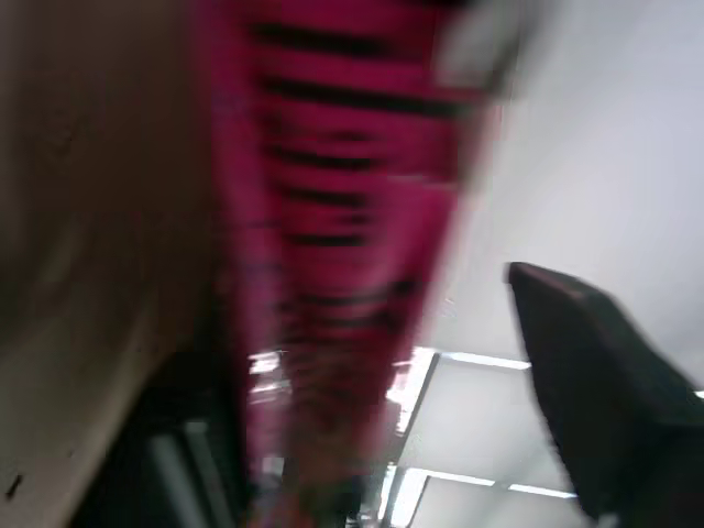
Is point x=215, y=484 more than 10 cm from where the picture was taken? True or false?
false
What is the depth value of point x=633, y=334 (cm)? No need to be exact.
7 cm
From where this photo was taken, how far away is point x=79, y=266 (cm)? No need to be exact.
7 cm
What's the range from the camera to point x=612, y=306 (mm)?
73 mm
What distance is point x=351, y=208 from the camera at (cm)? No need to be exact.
6 cm
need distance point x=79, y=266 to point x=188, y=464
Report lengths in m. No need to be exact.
0.04 m
